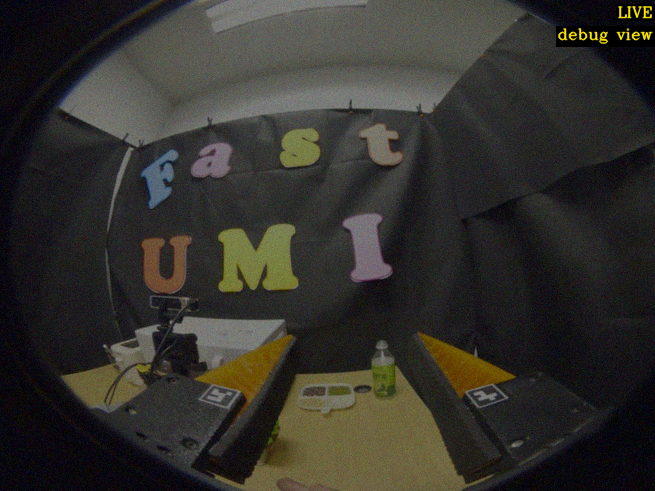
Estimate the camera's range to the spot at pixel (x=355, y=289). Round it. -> About 0.87 m
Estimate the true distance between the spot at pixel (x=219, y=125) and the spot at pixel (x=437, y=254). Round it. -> About 1.33 m
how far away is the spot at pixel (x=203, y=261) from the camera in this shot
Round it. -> About 0.88 m
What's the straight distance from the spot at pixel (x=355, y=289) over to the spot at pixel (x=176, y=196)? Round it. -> About 0.96 m
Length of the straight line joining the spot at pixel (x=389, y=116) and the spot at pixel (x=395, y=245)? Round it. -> About 0.80 m
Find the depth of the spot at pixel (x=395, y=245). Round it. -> About 0.89 m
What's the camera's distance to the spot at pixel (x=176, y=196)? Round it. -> About 0.91 m
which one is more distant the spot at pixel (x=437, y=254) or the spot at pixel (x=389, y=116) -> The spot at pixel (x=389, y=116)
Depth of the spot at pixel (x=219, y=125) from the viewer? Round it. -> About 0.99 m
